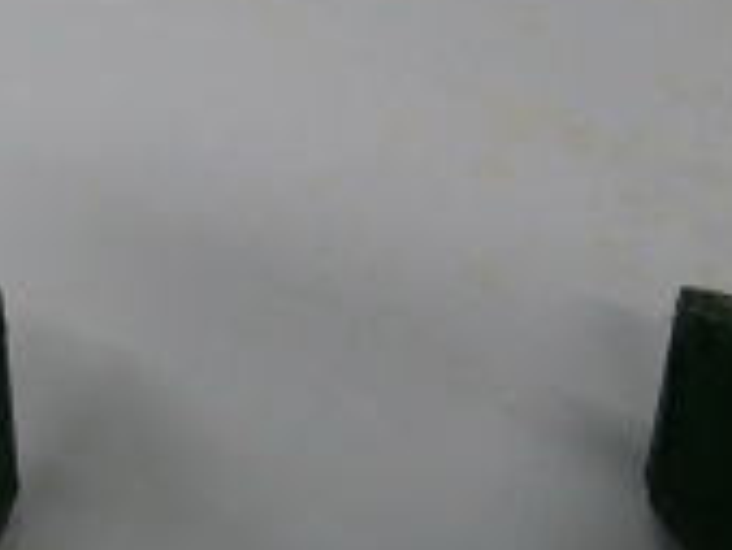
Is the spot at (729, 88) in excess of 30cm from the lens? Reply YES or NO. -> NO
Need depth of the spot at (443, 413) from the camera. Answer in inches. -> around 5.7in
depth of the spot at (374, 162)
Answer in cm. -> around 16.2cm
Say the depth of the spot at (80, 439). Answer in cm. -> around 14.1cm
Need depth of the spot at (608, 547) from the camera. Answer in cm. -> around 13.7cm
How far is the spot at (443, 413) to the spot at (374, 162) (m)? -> around 0.045m
